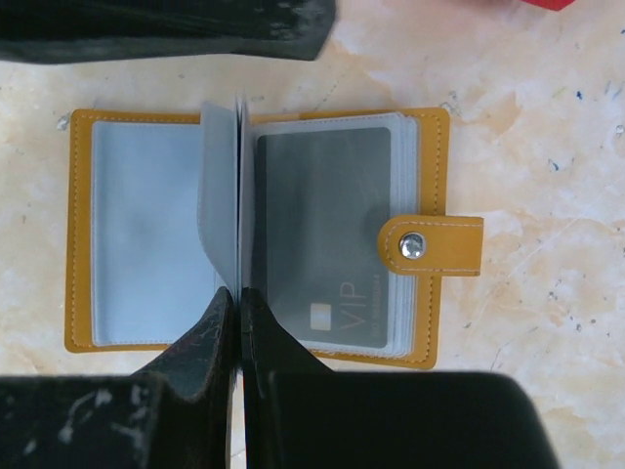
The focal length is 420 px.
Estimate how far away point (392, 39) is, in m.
0.19
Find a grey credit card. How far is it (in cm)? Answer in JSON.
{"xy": [323, 170], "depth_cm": 16.9}
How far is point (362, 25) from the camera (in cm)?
18.8
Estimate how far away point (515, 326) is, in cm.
19.8
